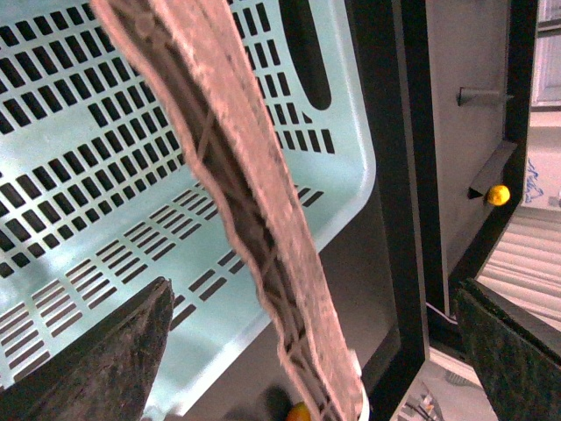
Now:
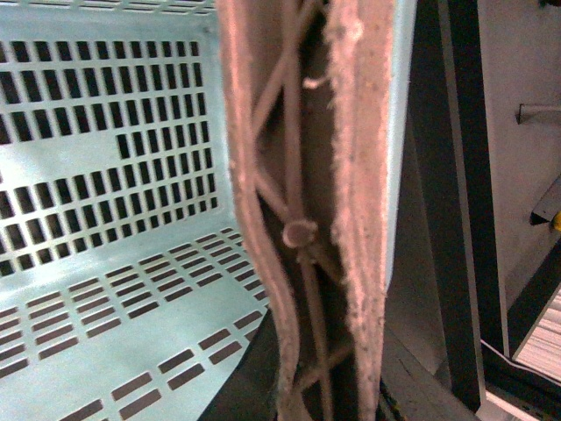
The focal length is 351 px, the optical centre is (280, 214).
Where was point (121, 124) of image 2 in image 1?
[88, 95]
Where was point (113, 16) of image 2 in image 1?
out of view
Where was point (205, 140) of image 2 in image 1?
hidden
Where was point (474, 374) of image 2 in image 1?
[420, 335]
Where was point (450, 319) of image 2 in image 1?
[400, 285]
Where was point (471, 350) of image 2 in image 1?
[417, 313]
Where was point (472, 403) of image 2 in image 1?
[418, 361]
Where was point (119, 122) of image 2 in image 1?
[86, 92]
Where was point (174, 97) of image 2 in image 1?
hidden
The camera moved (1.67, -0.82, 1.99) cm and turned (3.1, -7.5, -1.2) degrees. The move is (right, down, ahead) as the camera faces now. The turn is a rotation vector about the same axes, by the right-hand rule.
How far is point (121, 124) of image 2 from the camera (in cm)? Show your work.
Same point in image 1: (88, 95)
Lens distortion: small
Corrected for the turn = (88, 95) rotated by (-3.1, 7.5, 1.2) degrees = (149, 119)
Shift in x = 149 - 121 = 28 px
Pixels from centre = 149 - 280 = -131 px
Depth = (focal length * move right - pixels from centre * move ahead) / shift = (351 * 1.67 - (-131) * 1.99) / 28 = (586.17 - (-260.69)) / 28 = 846.86 / 28 = 30.2 cm
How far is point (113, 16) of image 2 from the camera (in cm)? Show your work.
Same point in image 1: out of view, so can't triangulate
Estimated depth ≈ 25.5 cm
